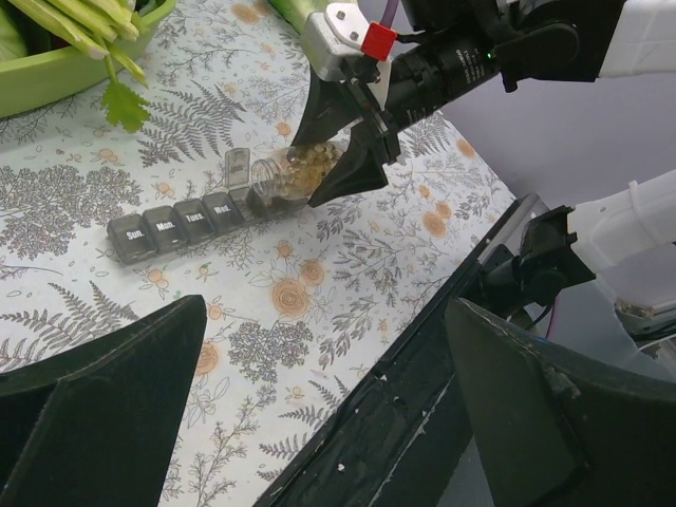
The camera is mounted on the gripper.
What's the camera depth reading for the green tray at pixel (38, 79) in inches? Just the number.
13
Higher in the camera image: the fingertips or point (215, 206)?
point (215, 206)
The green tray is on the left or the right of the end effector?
left
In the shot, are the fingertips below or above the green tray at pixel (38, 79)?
below
